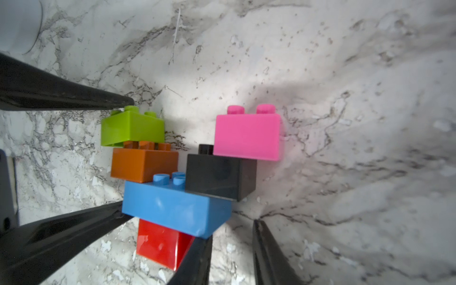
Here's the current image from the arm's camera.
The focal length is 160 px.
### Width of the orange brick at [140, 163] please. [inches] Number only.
1.0

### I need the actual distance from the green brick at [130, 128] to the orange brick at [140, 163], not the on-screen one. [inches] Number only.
1.0

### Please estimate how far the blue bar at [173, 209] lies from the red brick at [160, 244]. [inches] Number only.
1.1

